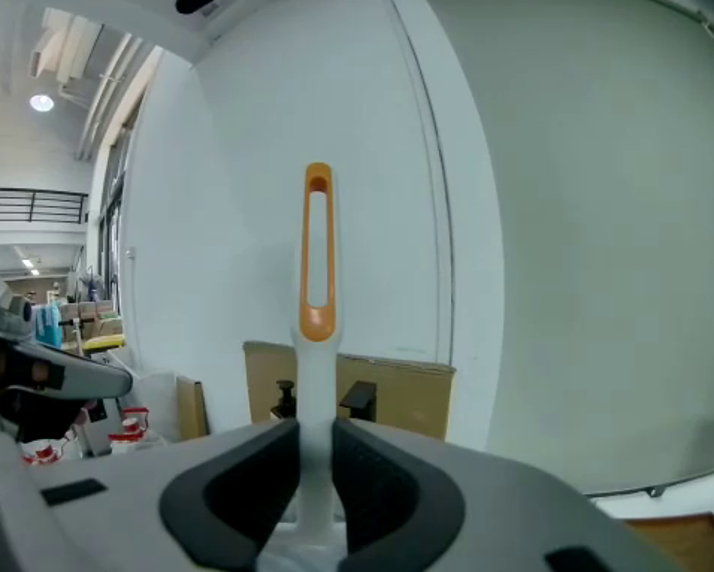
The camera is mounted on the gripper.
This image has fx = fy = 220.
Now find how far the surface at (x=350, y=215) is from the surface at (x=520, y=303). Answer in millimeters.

roughly 413 millimeters

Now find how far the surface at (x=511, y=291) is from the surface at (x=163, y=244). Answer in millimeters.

roughly 1418 millimeters

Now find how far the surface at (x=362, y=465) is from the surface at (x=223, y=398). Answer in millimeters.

roughly 904 millimeters

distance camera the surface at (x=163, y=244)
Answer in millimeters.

roughly 926 millimeters

